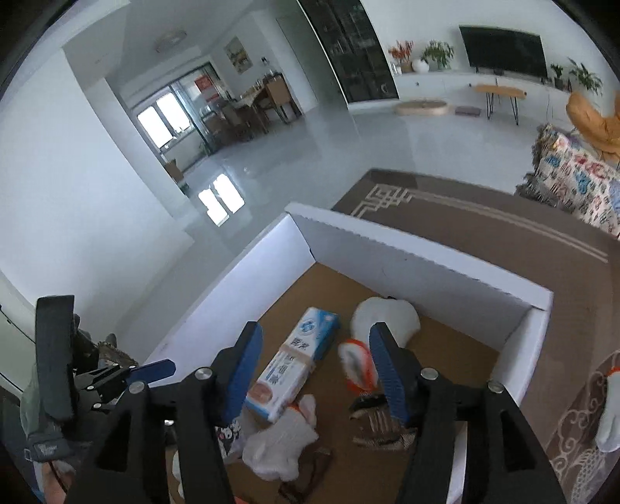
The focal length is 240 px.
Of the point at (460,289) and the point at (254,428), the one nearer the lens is the point at (460,289).
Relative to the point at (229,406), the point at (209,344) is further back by 216 mm.
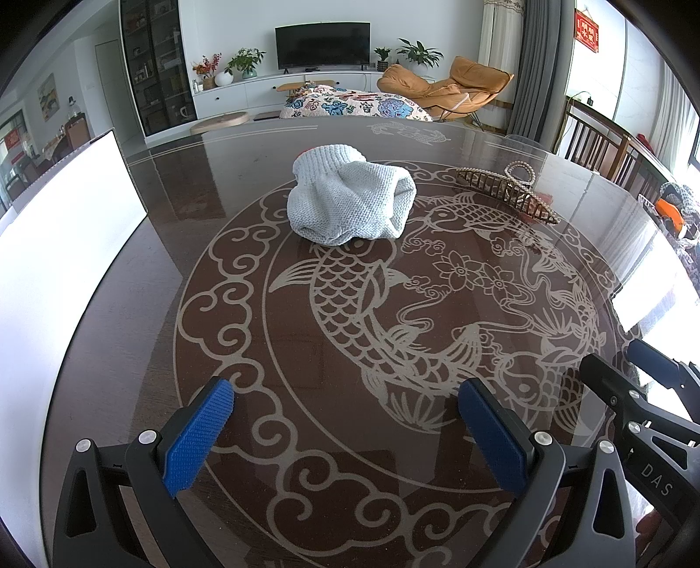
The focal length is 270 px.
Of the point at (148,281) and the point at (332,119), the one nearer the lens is the point at (148,281).
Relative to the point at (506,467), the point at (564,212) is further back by 153 mm.
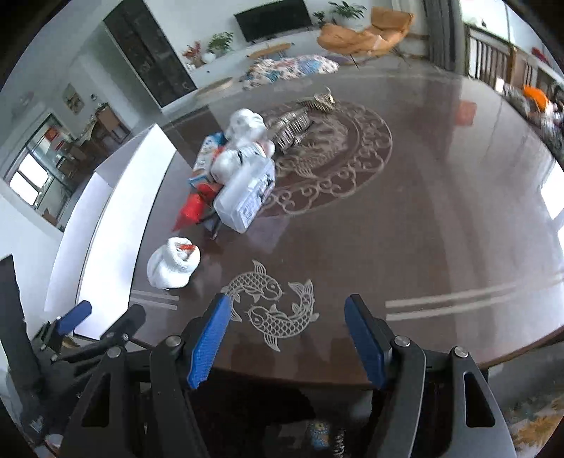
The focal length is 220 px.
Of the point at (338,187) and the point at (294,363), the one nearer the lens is the point at (294,363).
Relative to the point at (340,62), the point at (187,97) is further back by 970 mm.
